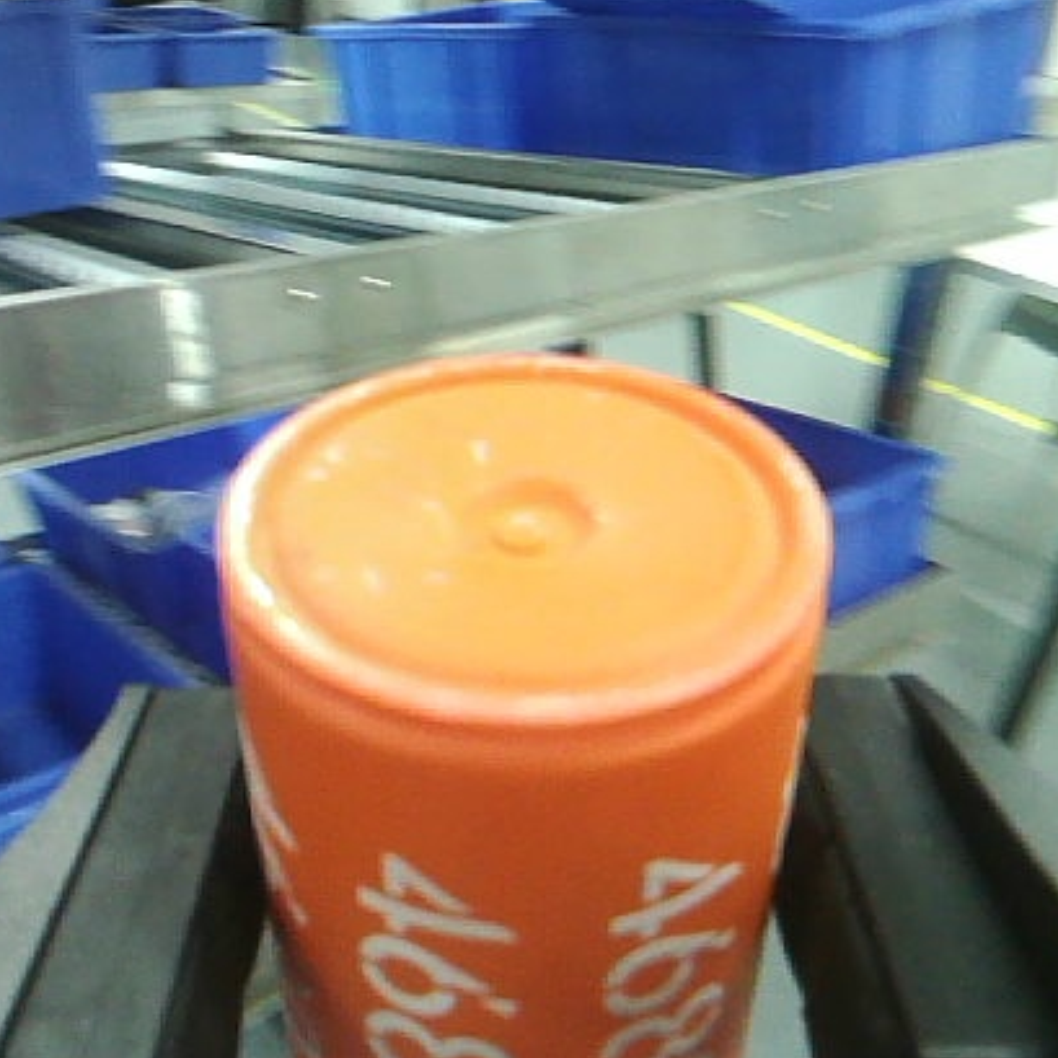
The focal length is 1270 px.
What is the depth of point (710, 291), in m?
1.118
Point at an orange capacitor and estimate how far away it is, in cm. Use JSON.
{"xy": [526, 723], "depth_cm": 7.7}
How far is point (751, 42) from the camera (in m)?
1.304
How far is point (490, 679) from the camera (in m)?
0.079
